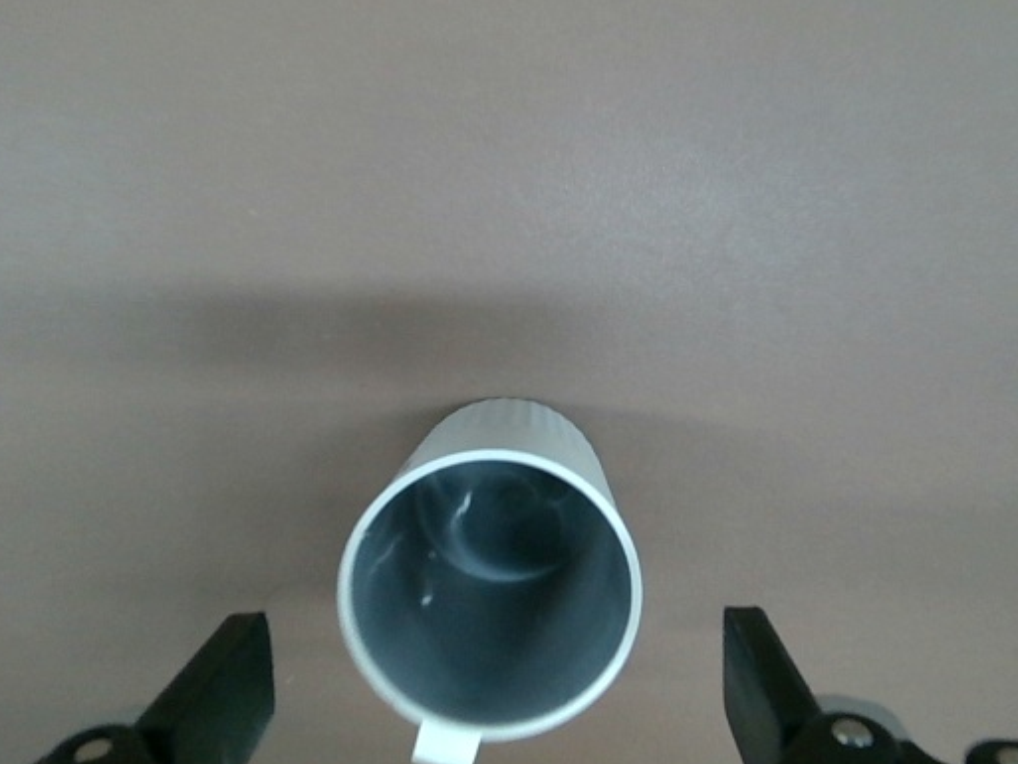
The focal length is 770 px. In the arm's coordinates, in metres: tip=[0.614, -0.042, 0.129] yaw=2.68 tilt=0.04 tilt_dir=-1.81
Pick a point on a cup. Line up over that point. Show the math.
Cup: at (489, 590)
Where the gripper would land: (519, 480)
Offset right in the picture ≈ -0.011 m
Offset up in the picture ≈ -0.039 m
Picture right, in the arm's axes = (cos(yaw), sin(yaw)) = (cos(2.68), sin(2.68)) = (-0.895, 0.445)
Picture up, in the arm's axes = (-sin(yaw), cos(yaw)) = (-0.445, -0.895)
Move = offset right · picture right + offset up · picture up = -0.011 · (-0.895, 0.445) + (-0.039) · (-0.445, -0.895) = (0.027, 0.030) m
Goal = tip + move = (0.614, -0.042) + (0.027, 0.030) = (0.641, -0.012) m
Distance to move = √(0.027² + 0.030²) = 0.040 m
Lined up before the move (within 0.02 m)? 0.040 ≥ 0.02, so no
